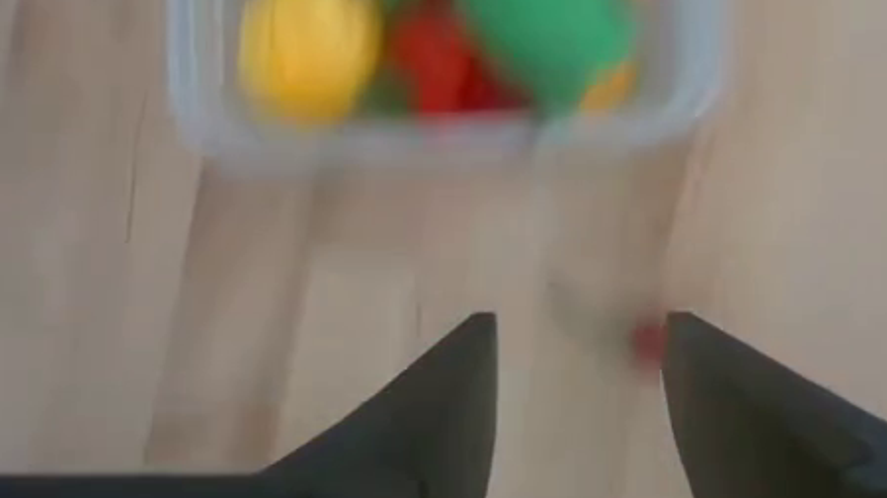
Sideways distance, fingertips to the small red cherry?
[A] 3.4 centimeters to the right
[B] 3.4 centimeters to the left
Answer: [A]
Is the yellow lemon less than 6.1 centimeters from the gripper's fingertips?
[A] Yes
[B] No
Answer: [B]
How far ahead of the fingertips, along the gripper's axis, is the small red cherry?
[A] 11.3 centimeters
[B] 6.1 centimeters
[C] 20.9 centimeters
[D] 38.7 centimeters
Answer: [A]
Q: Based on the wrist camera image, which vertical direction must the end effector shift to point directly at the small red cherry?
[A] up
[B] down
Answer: [B]
